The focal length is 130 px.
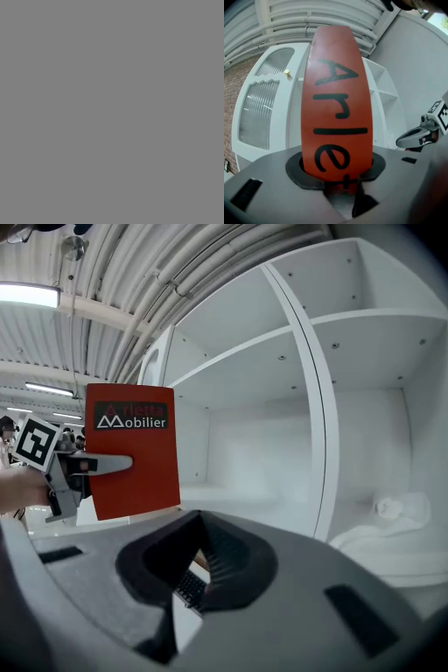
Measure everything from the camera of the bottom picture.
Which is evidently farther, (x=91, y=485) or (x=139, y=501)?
(x=139, y=501)

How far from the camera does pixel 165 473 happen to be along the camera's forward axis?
243 mm

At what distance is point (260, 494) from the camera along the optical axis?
407 millimetres

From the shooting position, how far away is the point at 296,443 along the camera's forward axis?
0.362 meters

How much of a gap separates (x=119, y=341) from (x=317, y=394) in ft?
7.608

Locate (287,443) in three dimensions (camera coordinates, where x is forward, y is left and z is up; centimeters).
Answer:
(37.7, -18.7, 1.4)

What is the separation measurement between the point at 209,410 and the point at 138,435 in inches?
14.16

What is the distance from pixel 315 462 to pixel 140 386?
30.2cm

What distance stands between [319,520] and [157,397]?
0.319 metres

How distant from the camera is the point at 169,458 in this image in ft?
0.820

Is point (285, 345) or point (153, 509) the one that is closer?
point (285, 345)

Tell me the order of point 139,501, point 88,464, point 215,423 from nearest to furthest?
1. point 88,464
2. point 139,501
3. point 215,423

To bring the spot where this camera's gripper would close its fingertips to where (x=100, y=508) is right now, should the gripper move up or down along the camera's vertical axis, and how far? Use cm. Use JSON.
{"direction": "down", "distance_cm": 5.6}

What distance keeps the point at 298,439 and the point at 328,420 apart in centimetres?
24.8

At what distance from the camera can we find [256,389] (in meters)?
0.352

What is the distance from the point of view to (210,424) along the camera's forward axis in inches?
22.30

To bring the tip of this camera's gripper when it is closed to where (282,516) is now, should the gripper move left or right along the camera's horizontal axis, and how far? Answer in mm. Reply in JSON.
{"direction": "right", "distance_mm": 141}

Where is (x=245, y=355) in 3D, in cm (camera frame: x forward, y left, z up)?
(22.5, -4.5, 17.6)

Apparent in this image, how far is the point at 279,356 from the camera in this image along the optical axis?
0.218 meters

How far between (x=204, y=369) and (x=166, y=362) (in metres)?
0.236

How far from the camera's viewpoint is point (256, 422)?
17.38 inches

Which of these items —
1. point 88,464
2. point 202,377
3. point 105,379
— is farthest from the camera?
point 105,379

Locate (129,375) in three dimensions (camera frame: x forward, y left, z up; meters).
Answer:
(1.501, 1.366, 1.080)

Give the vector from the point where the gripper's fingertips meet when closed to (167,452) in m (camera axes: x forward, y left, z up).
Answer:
(0.143, 0.091, 0.045)

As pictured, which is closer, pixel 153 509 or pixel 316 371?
pixel 316 371

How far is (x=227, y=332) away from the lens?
443 millimetres

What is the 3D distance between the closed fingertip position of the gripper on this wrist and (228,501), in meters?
0.240
